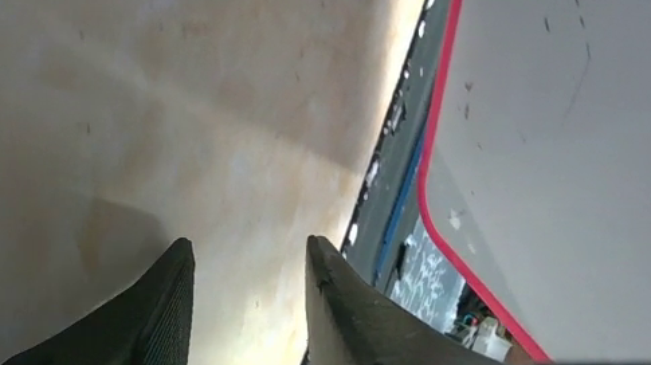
Where does the whiteboard at column 615, row 169 sit laterally compared with the fingertips? Tell me briefly. -> About 10.7 cm to the right, I think.
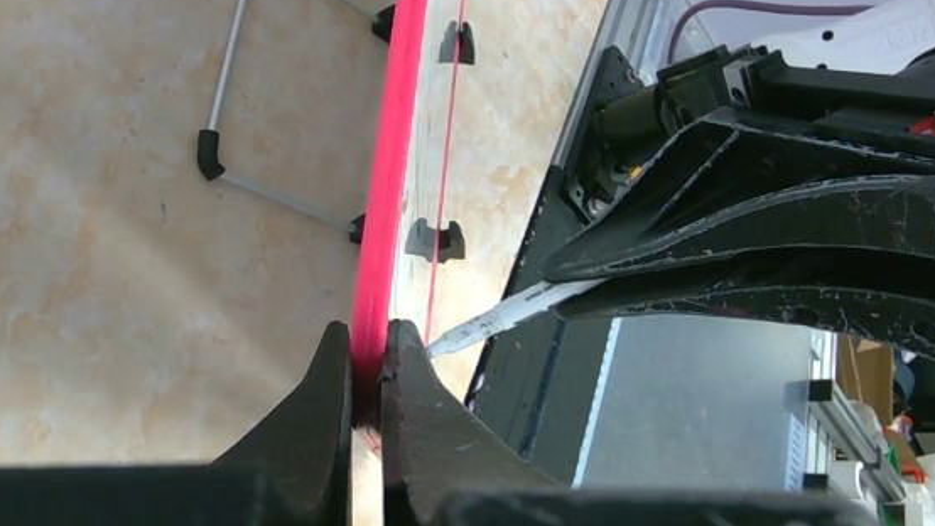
Where does the white marker at column 547, row 294 sit laterally compared with the fingertips? Tell me briefly. -> About 6.1 cm to the right, I think.
